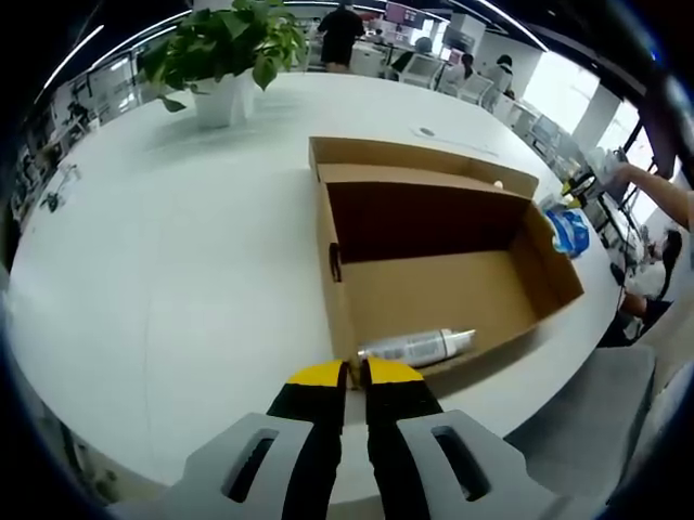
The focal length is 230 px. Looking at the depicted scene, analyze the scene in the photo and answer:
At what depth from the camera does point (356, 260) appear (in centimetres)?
24.8

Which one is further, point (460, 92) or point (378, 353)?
point (460, 92)

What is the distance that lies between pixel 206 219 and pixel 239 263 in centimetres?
8.9

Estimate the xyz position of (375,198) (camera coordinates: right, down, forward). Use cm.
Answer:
(1.8, -5.4, 20.5)

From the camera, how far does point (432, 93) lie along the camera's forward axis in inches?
32.26

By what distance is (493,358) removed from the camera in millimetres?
209

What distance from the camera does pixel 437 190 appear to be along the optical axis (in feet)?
0.672

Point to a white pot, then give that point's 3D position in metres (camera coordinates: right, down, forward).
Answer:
[221, 105], at (-0.279, -0.317, 0.338)

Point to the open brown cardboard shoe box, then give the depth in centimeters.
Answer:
(434, 255), 27.1 centimeters

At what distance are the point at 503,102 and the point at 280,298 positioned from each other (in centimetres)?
445.8

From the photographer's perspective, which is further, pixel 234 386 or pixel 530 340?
pixel 530 340

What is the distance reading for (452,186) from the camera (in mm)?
205

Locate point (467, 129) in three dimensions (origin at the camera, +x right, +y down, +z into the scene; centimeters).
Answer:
(36.7, -41.9, 59.8)

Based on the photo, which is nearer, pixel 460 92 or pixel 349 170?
pixel 349 170

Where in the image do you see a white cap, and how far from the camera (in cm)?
(457, 341), 18.8 cm

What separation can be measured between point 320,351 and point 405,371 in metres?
0.116

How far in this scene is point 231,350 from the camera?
0.174 m

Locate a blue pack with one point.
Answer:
(569, 230)

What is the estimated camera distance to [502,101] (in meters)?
2.592

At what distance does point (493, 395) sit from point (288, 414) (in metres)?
0.234

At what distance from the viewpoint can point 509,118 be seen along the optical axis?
3.144m
